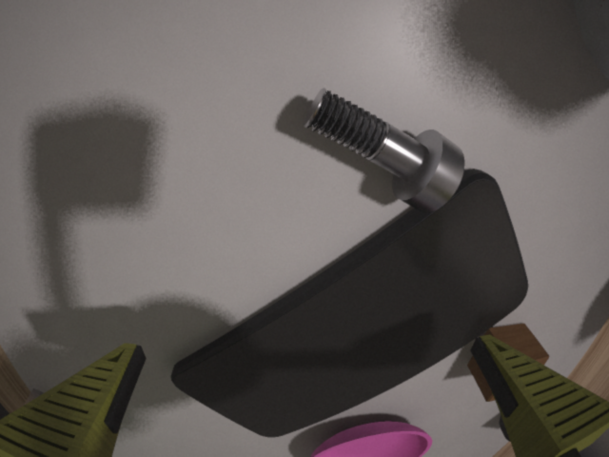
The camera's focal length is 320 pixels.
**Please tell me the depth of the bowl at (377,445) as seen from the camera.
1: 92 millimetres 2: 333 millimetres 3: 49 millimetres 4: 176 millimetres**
4

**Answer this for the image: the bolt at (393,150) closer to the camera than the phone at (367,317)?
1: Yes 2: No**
1

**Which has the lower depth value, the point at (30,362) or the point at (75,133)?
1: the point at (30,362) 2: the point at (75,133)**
2

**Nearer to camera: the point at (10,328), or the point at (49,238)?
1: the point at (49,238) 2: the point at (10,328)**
1

